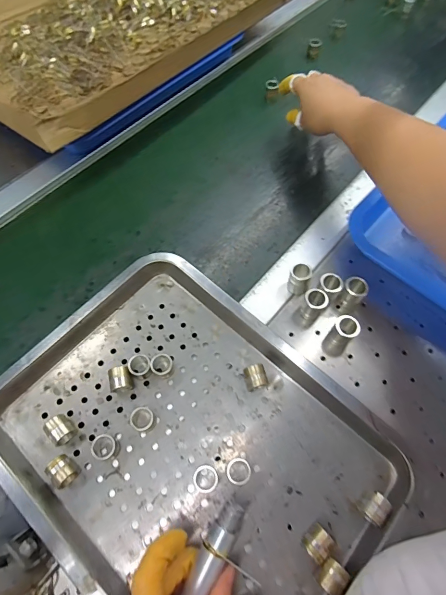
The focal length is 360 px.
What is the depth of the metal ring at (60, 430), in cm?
32.0
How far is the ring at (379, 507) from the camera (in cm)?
29.5
